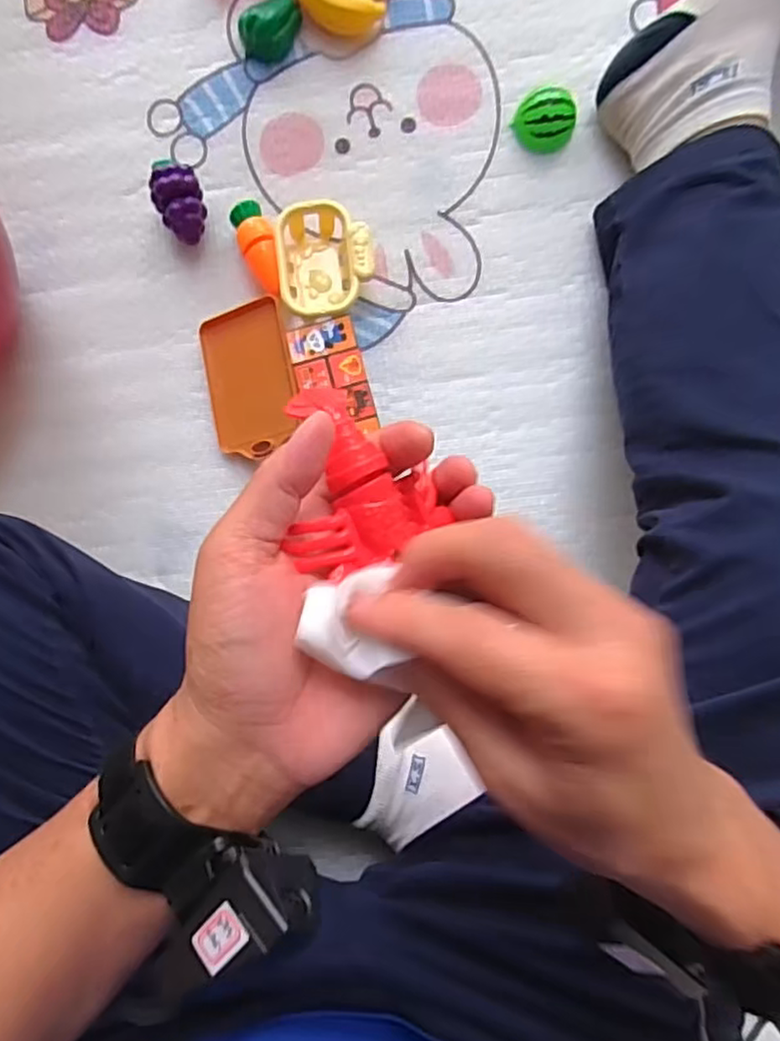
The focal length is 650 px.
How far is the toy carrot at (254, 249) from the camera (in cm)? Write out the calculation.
Edges: (247, 200), (275, 298)
Actual size ≈ 8.7 cm
Apparent size = √((275 - 247)² + (298 - 200)²) = 102 px
Depth = focal length × actual size / apparent size = 650 × 8.7 / 102 = 55.4 cm
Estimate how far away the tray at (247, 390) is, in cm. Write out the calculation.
Edges: (236, 308), (266, 457)
Actual size ≈ 12.9 cm
Apparent size = √((266 - 236)² + (457 - 308)²) = 152 px
Depth = focal length × actual size / apparent size = 650 × 12.9 / 152 = 55.2 cm
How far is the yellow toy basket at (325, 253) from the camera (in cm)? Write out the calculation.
Edges: (324, 200), (324, 319)
Actual size ≈ 10.0 cm
Apparent size = 319 - 200 = 119 px
Depth = focal length × actual size / apparent size = 650 × 10.0 / 119 = 54.6 cm
